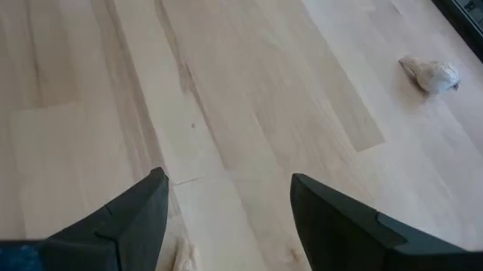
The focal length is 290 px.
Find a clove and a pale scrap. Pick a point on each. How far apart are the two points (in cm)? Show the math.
Clove: pixel (430, 73), depth ≈ 34.3 cm
Pale scrap: pixel (180, 269), depth ≈ 18.6 cm
Offset across the image ≈ 32.9 cm
Depth offset = 34.3 − 18.6 = 15.7 cm
Distance = √(offset across the image² + depth offset²) = √(32.9² + 15.7²) = 36.5 cm
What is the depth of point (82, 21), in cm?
24.6
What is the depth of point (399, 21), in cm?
42.3
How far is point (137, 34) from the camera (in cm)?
25.9
